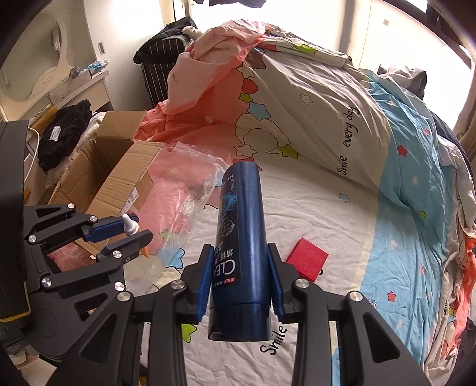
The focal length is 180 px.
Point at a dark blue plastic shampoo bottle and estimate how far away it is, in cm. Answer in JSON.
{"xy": [240, 275], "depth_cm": 8.6}
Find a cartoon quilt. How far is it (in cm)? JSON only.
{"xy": [359, 176], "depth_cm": 42.5}
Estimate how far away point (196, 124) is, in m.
0.57
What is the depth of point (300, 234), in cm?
38.2
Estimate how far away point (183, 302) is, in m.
0.07
